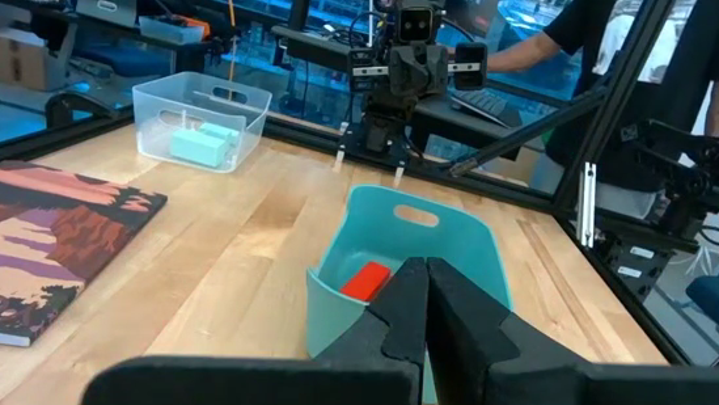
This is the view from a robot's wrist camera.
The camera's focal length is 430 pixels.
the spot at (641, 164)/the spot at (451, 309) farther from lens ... the spot at (641, 164)
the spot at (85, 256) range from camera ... 35.6 centimetres
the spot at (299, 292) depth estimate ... 39.2 centimetres
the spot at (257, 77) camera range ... 338.7 centimetres
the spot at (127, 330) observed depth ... 30.4 centimetres
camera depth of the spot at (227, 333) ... 32.5 centimetres
